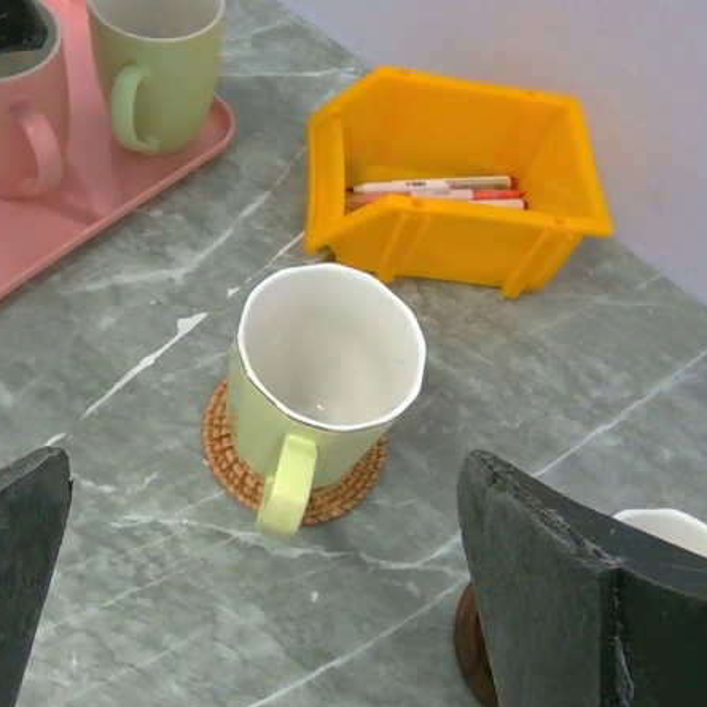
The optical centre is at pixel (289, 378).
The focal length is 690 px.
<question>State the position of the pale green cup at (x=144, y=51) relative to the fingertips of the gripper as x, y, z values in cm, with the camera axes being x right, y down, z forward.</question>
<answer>(-7.8, -20.7, 24.6)</answer>
